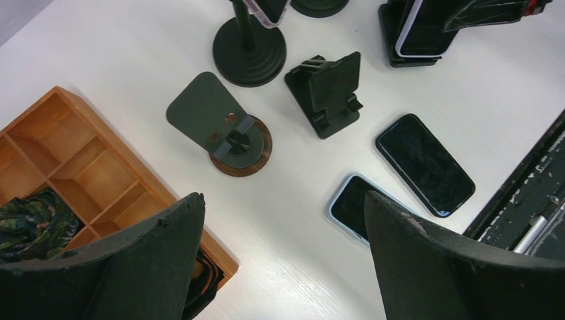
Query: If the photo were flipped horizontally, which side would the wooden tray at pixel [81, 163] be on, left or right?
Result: right
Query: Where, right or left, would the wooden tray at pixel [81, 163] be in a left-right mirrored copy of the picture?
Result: right
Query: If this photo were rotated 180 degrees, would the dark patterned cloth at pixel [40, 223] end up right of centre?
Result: yes
